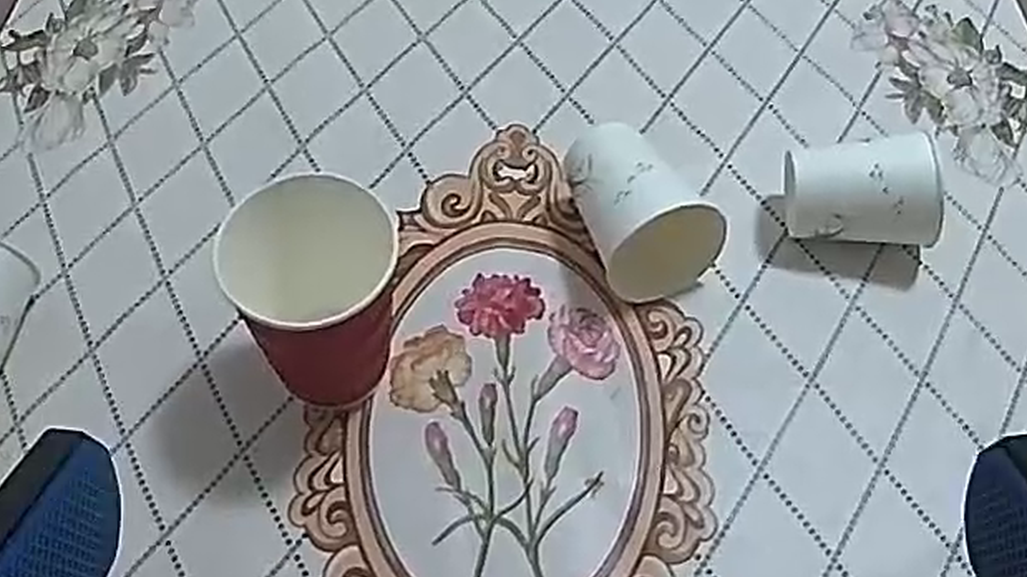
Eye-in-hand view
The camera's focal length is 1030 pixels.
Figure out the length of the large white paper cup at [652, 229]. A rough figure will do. Somewhere around 11 centimetres.
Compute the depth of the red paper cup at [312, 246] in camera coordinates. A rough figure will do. Maybe 50 centimetres.
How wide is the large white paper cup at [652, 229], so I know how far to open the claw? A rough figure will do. Close to 6 centimetres.
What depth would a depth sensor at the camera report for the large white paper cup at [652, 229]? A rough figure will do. I'd say 56 centimetres.
